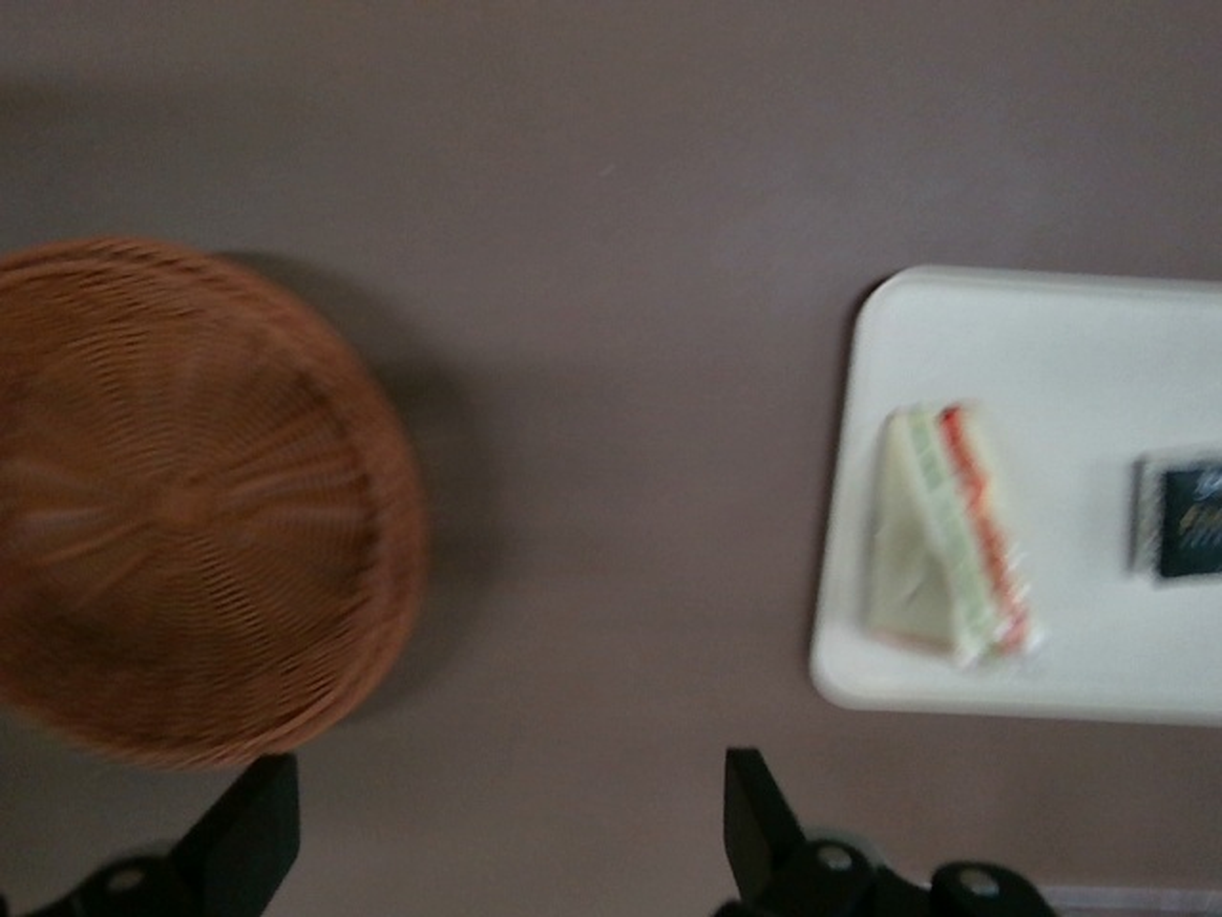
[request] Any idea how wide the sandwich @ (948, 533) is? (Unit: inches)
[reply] approx. 3.3 inches
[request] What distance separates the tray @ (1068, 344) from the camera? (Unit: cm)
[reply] approx. 42.2 centimetres
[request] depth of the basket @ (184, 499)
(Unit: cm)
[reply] approx. 43.1 centimetres
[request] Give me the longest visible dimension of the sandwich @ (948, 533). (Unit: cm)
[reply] approx. 15.7 centimetres
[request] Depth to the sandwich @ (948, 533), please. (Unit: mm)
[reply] approx. 441 millimetres
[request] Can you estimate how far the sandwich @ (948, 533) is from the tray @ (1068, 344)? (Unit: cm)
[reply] approx. 12.7 centimetres
